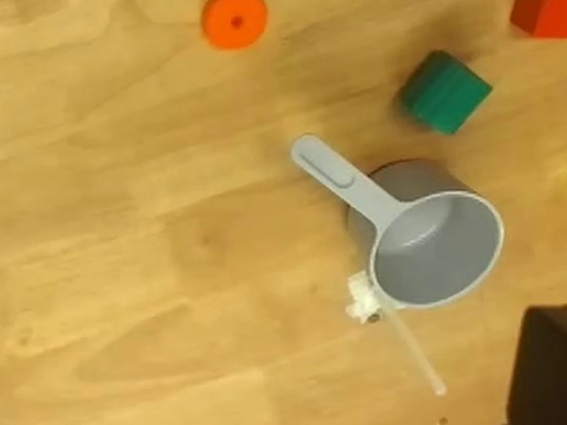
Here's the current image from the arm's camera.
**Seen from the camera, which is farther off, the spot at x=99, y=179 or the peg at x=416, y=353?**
The peg at x=416, y=353, by depth.

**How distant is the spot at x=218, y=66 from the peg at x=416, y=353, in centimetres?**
It comes to 26.8 centimetres.

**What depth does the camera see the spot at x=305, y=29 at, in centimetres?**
61.0 centimetres, roughly.

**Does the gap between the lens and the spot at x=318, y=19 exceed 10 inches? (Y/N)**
Y

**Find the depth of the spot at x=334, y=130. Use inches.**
It's about 25.7 inches away.

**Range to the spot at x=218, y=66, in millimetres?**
It's about 604 millimetres away.

